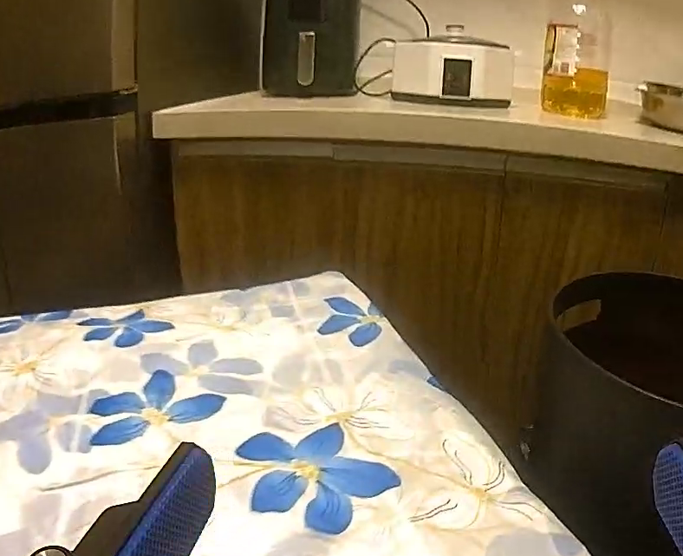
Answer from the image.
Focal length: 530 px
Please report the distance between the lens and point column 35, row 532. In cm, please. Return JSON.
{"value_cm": 24.6}

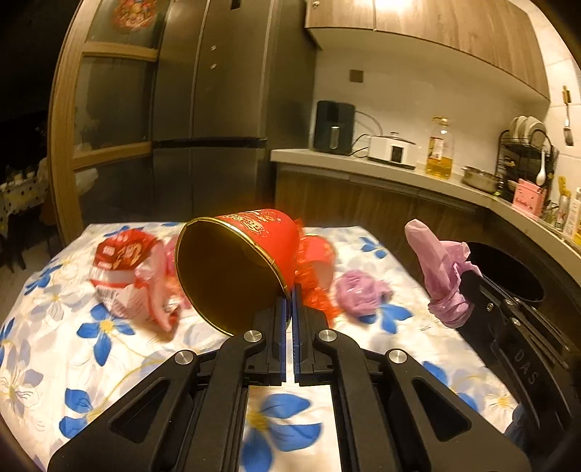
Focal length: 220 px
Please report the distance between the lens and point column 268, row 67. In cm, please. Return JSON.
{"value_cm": 69.0}

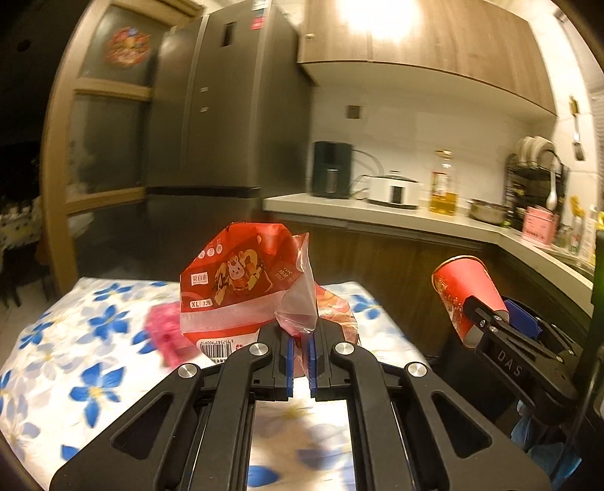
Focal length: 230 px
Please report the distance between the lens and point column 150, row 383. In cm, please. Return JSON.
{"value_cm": 21.1}

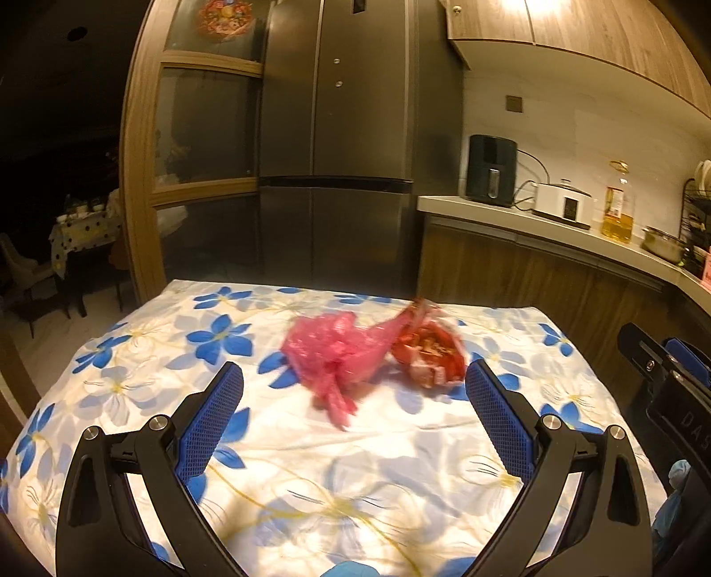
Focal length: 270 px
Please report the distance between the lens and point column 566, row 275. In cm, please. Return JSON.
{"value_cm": 65.1}

